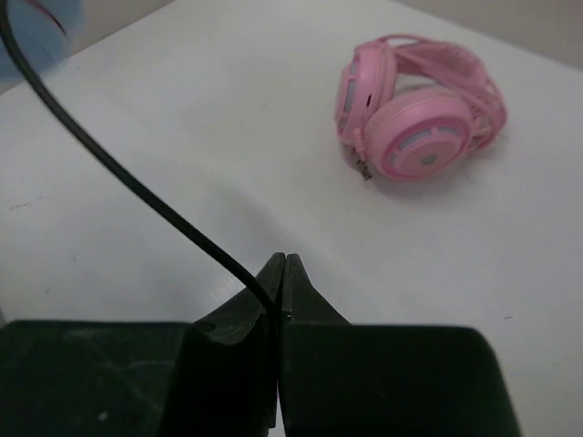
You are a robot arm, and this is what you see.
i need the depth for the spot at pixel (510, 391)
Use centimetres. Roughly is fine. 28 centimetres.
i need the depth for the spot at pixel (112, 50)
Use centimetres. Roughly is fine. 61 centimetres.
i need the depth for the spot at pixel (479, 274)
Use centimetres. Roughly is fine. 33 centimetres.
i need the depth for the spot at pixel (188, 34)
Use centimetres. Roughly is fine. 61 centimetres.
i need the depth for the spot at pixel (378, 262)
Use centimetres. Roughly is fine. 35 centimetres.
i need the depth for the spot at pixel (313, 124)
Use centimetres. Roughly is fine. 46 centimetres.
